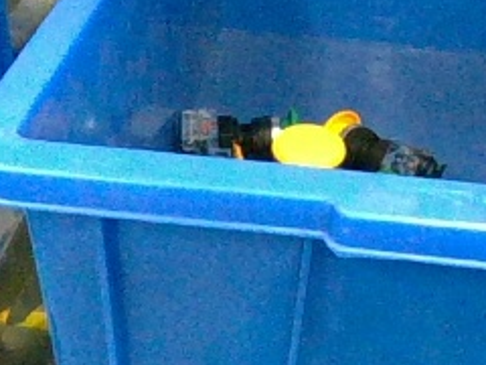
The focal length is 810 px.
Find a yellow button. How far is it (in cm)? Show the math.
Position in the image: (314, 147)
Edge pixels: (272, 146), (345, 146)
Apparent size = 345 - 272 = 73 px
Physical size ~ 4.5 cm
Distance from the camera = focal length * physical size / apparent size = 810 * 4.5 / 73 = 49.9 cm
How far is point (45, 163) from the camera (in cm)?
25.0
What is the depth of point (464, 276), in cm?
25.5
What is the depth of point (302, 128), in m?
0.495
